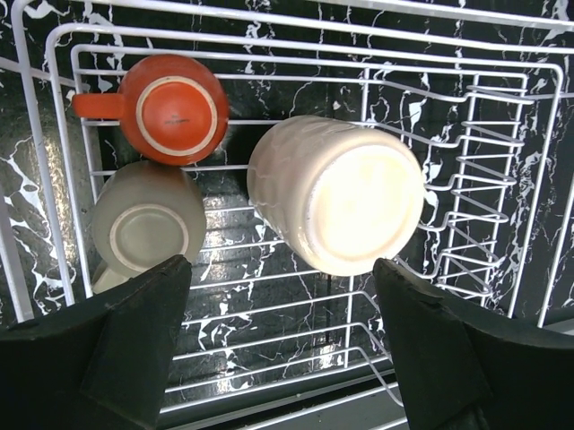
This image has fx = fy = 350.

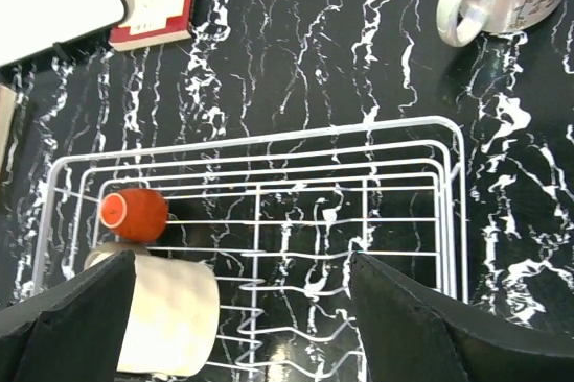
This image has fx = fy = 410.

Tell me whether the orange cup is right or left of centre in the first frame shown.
Left.

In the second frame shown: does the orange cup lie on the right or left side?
Left.

